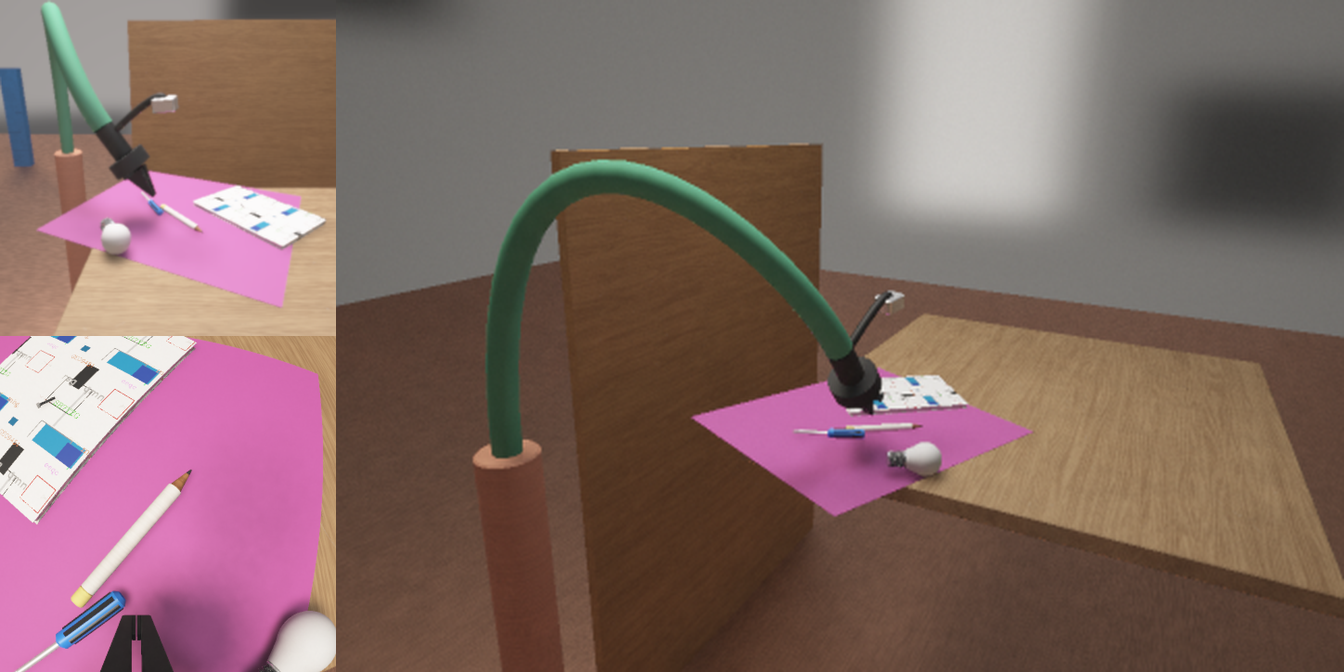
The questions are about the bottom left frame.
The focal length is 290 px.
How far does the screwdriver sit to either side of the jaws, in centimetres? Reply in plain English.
The TCP must translate sideways to align with the screwdriver, by 4.1 cm left.
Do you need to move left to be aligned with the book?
Yes
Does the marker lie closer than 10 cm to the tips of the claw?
Yes
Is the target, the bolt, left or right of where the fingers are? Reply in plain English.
Measured against the claw, the bolt lies left.
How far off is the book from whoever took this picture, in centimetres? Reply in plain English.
The camera depth at the book is 22.3 cm.
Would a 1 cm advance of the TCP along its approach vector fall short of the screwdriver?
Yes
